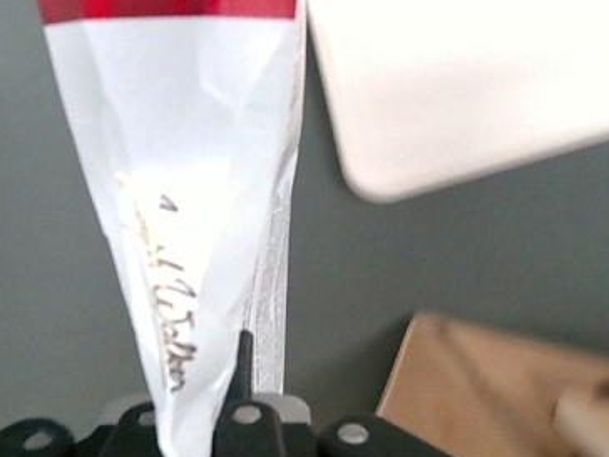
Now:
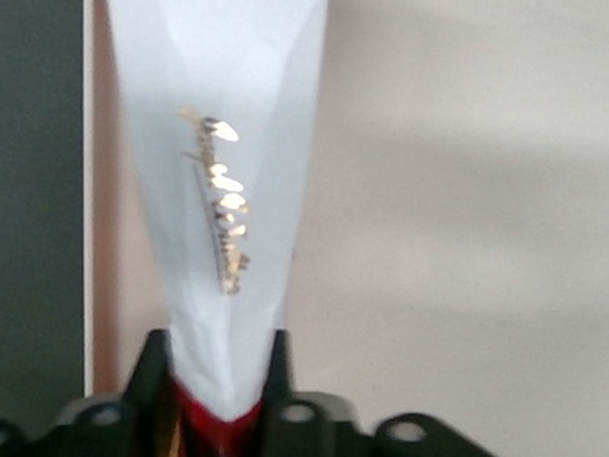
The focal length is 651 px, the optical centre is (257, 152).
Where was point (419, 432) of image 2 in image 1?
on the gripper
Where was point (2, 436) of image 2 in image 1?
on the gripper
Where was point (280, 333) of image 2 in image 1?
on the gripper
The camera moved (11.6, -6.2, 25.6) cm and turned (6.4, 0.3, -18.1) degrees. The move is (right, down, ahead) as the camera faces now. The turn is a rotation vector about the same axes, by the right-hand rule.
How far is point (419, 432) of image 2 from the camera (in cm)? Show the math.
Same point in image 1: it moves with the camera, so can't triangulate
Depth by eye ≈ 10.7 cm
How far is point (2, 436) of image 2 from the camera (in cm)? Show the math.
Same point in image 1: it moves with the camera, so can't triangulate
Depth by eye ≈ 11.0 cm
